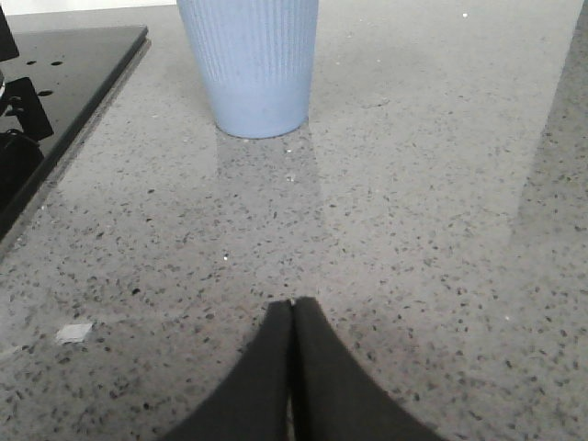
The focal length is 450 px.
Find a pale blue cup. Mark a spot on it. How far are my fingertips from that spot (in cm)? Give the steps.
Where the fingertips would meet: pixel (300, 333), depth ≈ 11.7 cm
Pale blue cup: pixel (252, 45), depth ≈ 21.1 cm
Forward = object depth - fingertip depth = 21.1 - 11.7 = 9.4 cm
Right of the fingertips ≈ -2.2 cm
Down from the fingertips ≈ -10.9 cm
Straight-line distance = √(forward² + right² + down²) = √(9.4² + (-2.2)² + (-10.9)²) = 14.6 cm
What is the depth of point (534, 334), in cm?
14.6
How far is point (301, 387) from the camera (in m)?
0.09
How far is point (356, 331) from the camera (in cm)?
14.9
